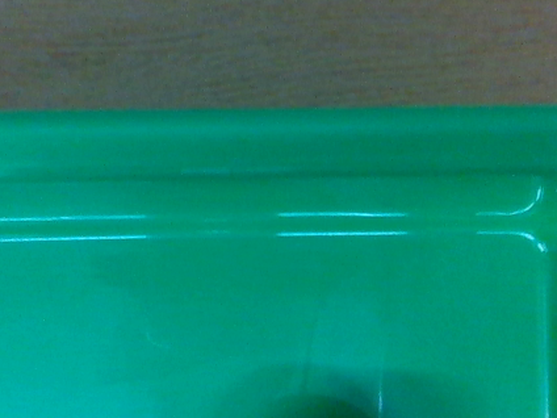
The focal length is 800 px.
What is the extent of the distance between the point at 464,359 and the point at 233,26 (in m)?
0.14

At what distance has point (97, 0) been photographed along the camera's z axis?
0.27 meters

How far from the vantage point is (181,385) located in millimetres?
275

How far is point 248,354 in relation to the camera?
27.6 cm

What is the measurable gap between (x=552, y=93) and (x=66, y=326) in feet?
0.60

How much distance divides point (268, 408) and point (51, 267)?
88mm

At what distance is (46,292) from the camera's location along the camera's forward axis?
0.27 m

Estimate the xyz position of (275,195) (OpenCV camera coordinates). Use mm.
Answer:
(-1, -5, 268)

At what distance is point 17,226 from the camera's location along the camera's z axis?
10.48 inches

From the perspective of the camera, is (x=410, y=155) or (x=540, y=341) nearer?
(x=410, y=155)

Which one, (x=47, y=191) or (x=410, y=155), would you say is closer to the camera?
(x=410, y=155)

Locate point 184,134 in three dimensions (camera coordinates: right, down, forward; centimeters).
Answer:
(-1.7, -1.3, 14.3)

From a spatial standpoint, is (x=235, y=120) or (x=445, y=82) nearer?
(x=235, y=120)

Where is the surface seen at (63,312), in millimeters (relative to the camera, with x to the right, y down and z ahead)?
(-73, 35, 271)

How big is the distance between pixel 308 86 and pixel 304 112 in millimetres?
129

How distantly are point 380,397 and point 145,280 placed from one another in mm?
90

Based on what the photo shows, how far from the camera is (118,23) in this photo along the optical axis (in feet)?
0.88

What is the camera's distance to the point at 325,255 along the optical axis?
0.28 metres

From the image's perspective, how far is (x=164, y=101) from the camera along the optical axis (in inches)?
10.70

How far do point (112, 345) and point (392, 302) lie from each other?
9.7 centimetres

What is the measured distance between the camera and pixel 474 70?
0.28 metres
